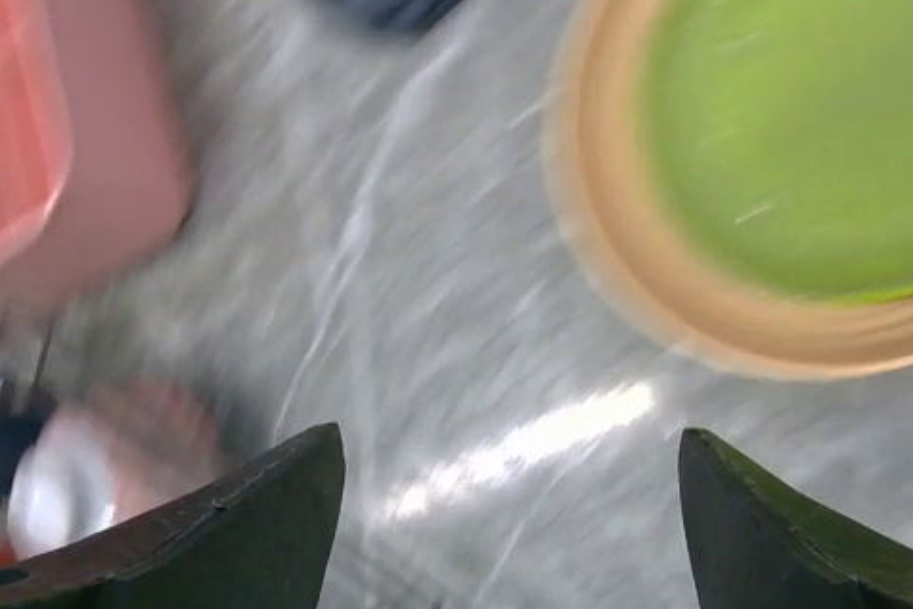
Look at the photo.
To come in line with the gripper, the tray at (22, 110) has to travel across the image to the right.
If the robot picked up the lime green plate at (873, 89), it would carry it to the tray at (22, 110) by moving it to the left in the frame.
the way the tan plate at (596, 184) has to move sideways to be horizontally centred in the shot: left.
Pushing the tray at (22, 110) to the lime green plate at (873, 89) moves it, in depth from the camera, closer
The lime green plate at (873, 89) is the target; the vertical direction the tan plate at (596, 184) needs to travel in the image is up.
